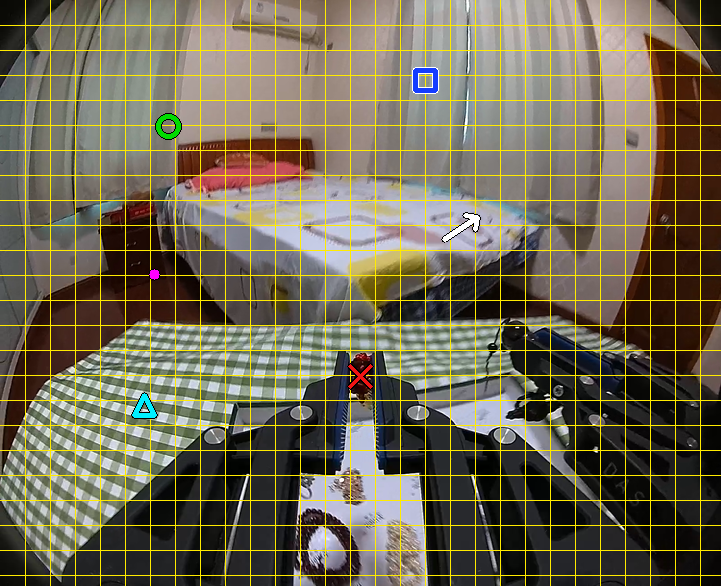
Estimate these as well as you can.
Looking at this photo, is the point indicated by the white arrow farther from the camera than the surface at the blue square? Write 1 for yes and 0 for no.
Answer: 0
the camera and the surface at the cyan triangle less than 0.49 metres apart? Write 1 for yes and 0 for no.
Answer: 1
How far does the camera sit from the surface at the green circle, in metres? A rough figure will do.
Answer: Roughly 1.4 metres
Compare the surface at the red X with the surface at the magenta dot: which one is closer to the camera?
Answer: The surface at the red X
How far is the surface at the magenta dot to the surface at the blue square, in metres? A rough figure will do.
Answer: Roughly 2.3 metres
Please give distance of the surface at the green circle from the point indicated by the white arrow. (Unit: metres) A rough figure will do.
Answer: Roughly 2.2 metres
